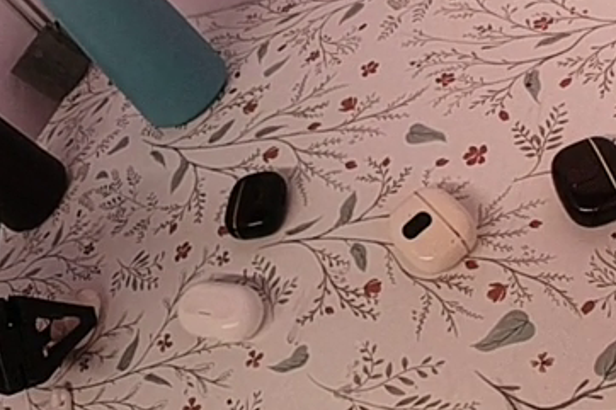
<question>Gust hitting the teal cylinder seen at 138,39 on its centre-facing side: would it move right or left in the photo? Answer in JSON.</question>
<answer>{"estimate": "left"}</answer>
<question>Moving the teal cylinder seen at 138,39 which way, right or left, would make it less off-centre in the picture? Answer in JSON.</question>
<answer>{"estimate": "right"}</answer>
